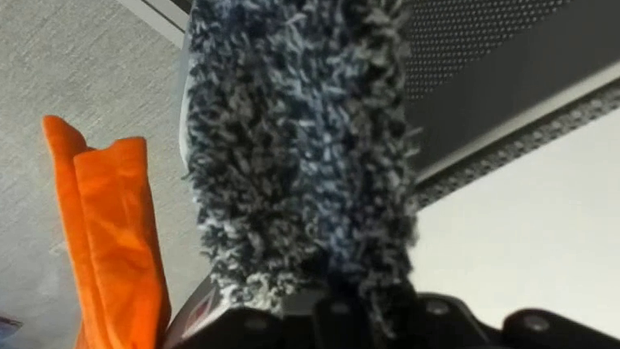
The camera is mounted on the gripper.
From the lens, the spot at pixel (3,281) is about 93.9 inches away.
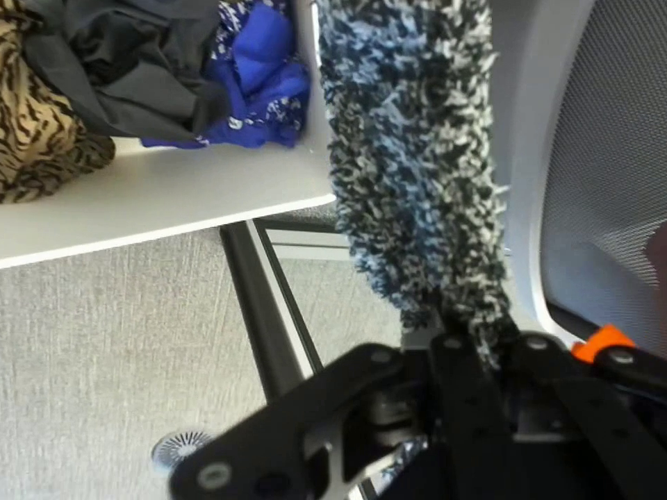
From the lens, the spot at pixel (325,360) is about 70.1 inches away.
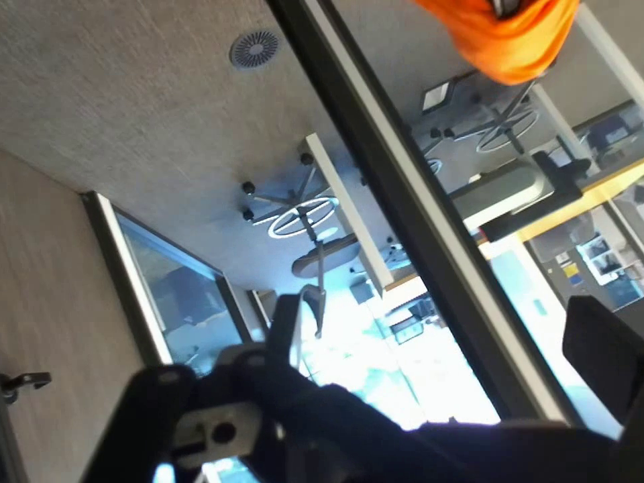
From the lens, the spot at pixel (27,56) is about 63.7 inches away.
